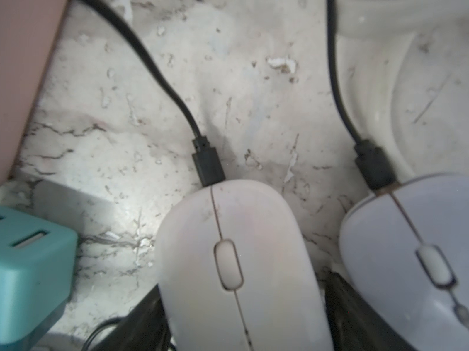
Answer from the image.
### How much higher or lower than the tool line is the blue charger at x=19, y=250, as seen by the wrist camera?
up: 33mm

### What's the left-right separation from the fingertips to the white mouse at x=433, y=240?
right: 62mm

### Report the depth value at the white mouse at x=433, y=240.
around 66mm

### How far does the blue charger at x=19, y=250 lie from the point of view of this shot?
around 71mm

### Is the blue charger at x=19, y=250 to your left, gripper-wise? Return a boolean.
true

